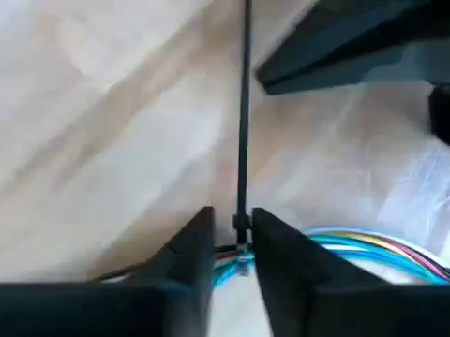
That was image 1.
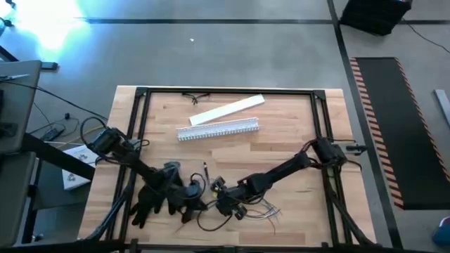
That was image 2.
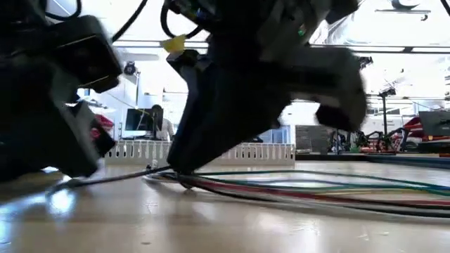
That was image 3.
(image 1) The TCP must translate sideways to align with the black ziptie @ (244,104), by 0.007 m to the right.
